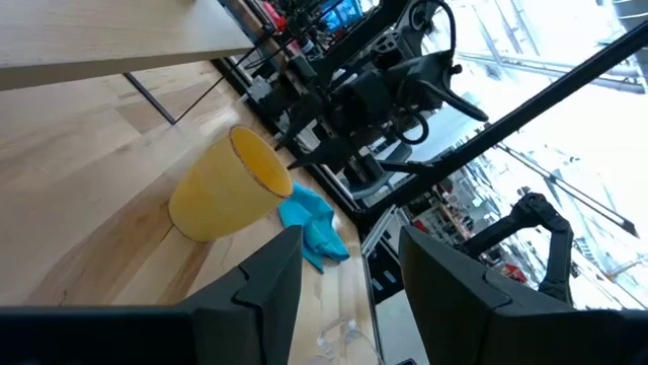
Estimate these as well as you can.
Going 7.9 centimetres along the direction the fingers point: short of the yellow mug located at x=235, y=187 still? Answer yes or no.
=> Yes.
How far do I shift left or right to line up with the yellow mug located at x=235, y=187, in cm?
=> 9.2 to the left
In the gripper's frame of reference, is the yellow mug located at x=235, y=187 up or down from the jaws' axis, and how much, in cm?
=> 4.6 down
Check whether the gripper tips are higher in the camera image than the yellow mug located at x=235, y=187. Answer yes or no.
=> No.
